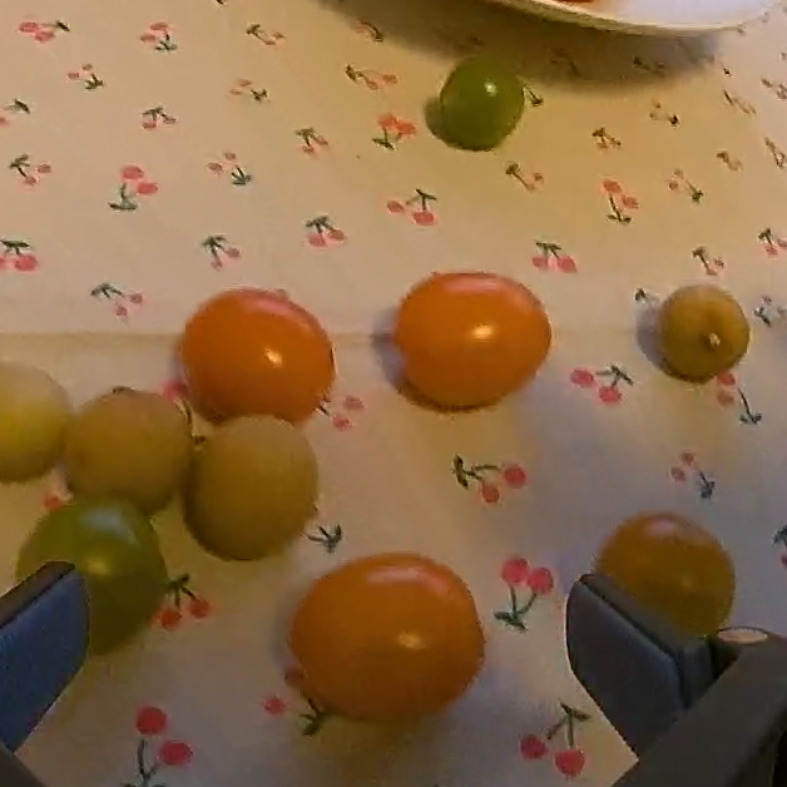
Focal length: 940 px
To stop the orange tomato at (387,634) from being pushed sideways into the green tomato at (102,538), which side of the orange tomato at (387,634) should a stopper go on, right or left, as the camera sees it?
left

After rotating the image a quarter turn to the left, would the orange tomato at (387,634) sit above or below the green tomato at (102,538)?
above

